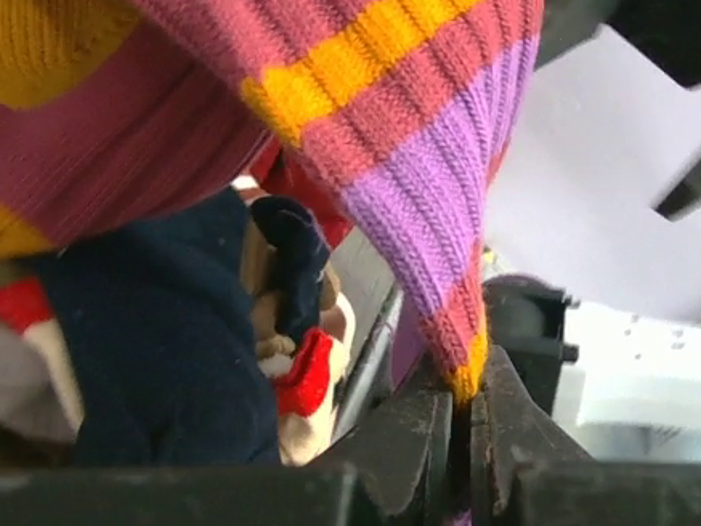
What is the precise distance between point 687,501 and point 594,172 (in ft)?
2.218

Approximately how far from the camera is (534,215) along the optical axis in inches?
27.57

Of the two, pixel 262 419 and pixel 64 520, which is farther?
pixel 262 419

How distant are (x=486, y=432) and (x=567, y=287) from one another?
674 mm

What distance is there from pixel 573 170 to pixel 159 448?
560 millimetres

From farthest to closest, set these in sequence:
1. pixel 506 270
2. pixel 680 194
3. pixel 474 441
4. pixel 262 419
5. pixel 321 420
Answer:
pixel 506 270 → pixel 321 420 → pixel 262 419 → pixel 680 194 → pixel 474 441

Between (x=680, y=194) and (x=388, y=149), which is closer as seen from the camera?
(x=388, y=149)

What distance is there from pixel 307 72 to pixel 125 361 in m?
0.121

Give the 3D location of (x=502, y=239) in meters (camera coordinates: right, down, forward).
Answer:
(0.164, -0.025, 0.726)

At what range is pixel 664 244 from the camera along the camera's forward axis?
0.671 metres

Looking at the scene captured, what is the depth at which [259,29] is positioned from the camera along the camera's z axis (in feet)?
0.327

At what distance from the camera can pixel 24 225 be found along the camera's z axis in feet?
0.649

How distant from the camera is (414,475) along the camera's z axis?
7.6 centimetres

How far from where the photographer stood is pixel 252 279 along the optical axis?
0.891ft

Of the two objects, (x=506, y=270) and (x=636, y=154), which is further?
(x=506, y=270)

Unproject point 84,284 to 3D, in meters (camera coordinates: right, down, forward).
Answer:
(-0.070, 0.006, 0.201)

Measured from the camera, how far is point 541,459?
81 millimetres

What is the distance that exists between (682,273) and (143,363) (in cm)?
62.7

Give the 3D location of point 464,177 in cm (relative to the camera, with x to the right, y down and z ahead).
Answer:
(1.8, -1.4, 10.9)

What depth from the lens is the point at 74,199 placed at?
0.192m

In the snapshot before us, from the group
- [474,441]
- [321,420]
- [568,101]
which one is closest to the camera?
[474,441]

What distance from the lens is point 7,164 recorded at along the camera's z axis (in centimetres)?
18.8

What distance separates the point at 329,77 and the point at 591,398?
327mm
